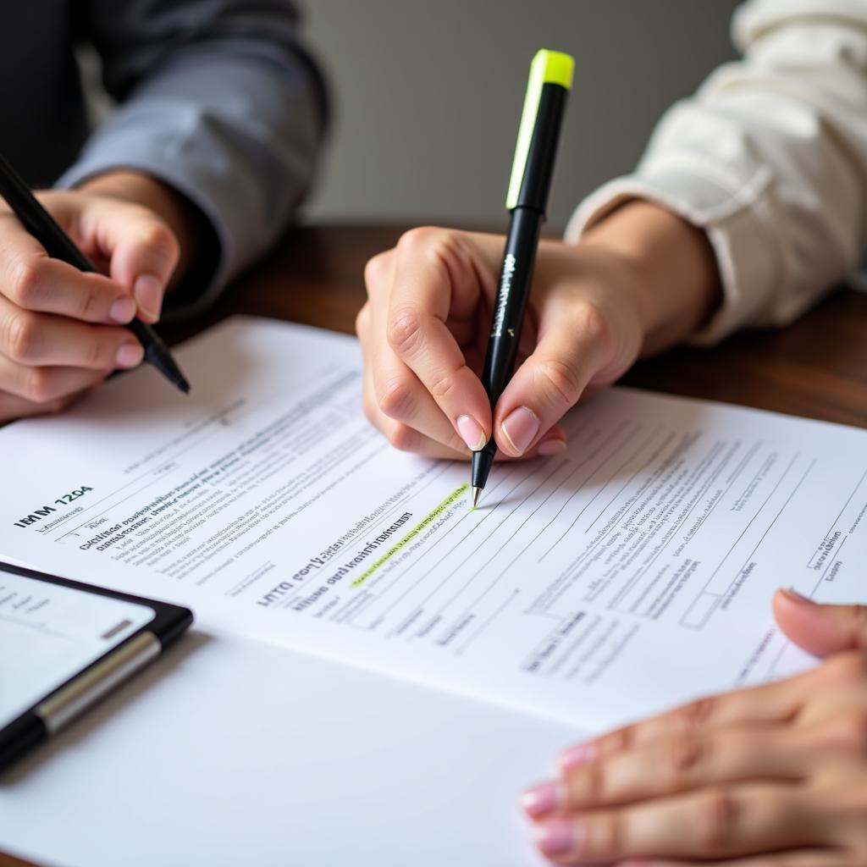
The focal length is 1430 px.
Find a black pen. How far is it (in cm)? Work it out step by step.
Pixel: (524, 229)
Endpoints: (475, 503), (554, 52)
Apparent size = √((554 − 475)² + (503 − 52)²) = 458 px
Physical size ≈ 14.0 cm
Distance from the camera = focal length × physical size / apparent size = 1430 × 14.0 / 458 = 43.7 cm
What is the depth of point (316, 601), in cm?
36.0
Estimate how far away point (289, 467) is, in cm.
42.0
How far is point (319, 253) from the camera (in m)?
0.60
